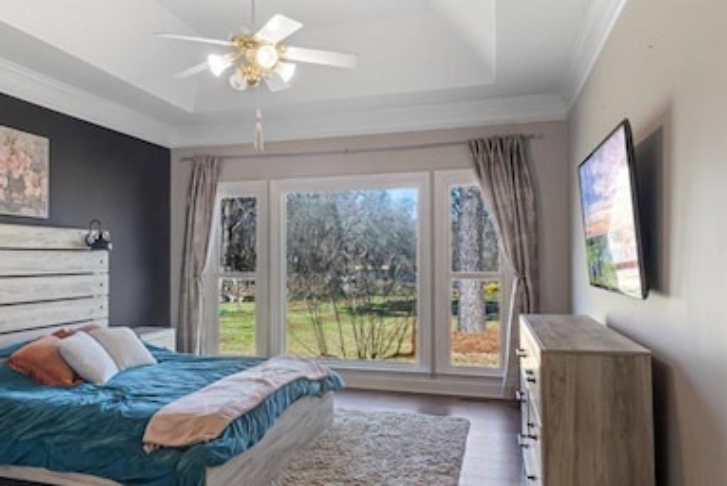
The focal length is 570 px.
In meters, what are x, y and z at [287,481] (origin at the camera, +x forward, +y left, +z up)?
(3.17, 0.43, -1.31)

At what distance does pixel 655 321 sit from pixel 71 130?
14.0 ft

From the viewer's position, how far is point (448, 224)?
545 cm

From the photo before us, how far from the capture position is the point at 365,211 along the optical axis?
18.6 feet

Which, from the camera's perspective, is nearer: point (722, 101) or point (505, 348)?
point (722, 101)

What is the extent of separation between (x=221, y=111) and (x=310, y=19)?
1.33 m

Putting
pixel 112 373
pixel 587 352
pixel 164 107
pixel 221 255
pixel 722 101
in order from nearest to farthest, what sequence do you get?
pixel 722 101
pixel 587 352
pixel 112 373
pixel 164 107
pixel 221 255

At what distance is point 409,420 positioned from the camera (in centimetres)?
437

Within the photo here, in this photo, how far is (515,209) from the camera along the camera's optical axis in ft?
16.8

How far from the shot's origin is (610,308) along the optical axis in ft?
11.0

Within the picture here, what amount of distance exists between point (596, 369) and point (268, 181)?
407 centimetres

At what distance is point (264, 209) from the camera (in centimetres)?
583

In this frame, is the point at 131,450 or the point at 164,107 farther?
the point at 164,107

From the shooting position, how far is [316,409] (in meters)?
3.82

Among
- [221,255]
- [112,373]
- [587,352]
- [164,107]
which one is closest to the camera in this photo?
[587,352]

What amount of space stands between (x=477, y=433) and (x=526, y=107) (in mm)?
2793

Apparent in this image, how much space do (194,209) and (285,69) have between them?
291 cm

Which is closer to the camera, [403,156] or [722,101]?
[722,101]

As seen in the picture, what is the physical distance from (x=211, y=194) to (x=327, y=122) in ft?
4.62

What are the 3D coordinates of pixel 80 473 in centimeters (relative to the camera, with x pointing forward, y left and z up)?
(258, 133, -108)

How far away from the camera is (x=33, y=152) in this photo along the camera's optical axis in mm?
3989

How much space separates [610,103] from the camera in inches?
129

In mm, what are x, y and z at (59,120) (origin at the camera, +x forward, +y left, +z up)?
(4321, 2442, 983)
